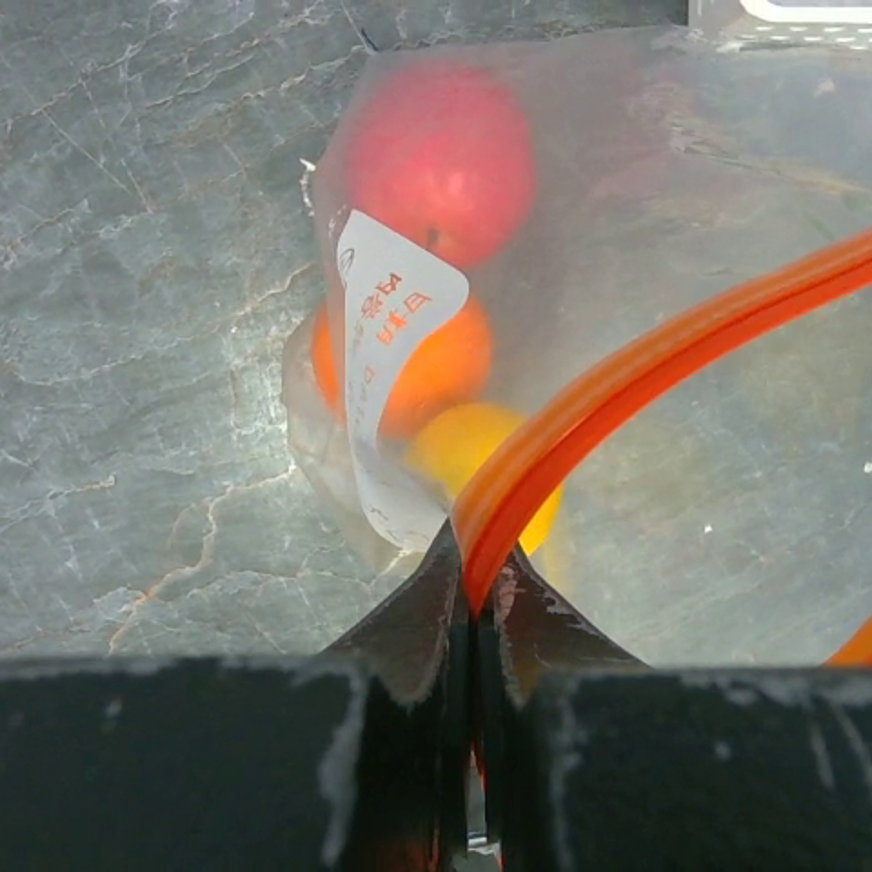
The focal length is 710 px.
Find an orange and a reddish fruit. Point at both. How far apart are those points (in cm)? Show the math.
Orange: pixel (462, 340), depth ~ 33.7 cm
Reddish fruit: pixel (442, 171), depth ~ 32.5 cm
Gap across the image ~ 7.7 cm
Depth gap = 33.7 - 32.5 = 1.2 cm
Distance = sqrt(gap across the image**2 + depth gap**2) = sqrt(7.7**2 + 1.2**2) = 7.8 cm
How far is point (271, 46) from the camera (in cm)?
31.5
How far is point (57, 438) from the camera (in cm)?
35.0
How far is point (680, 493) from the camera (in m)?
0.389
